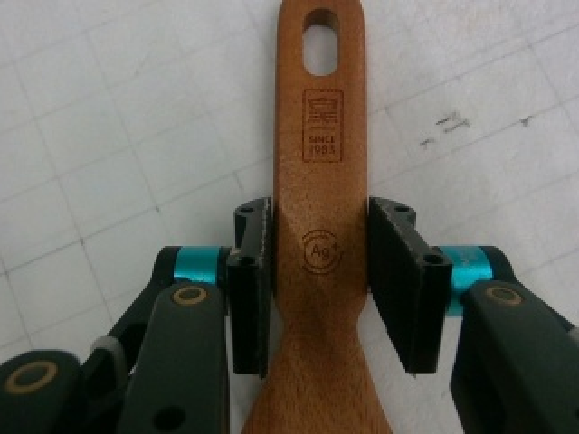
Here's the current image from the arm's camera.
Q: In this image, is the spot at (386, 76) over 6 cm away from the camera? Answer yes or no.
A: Yes
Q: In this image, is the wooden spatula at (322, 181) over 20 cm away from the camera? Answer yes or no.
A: No
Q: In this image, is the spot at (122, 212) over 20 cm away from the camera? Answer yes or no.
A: No
